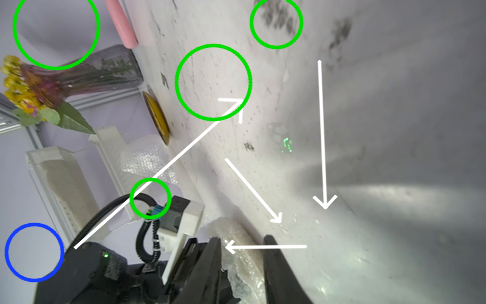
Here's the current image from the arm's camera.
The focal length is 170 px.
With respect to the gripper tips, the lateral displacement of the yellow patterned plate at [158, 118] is 214 mm left.
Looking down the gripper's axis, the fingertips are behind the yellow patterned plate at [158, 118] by 361 mm.
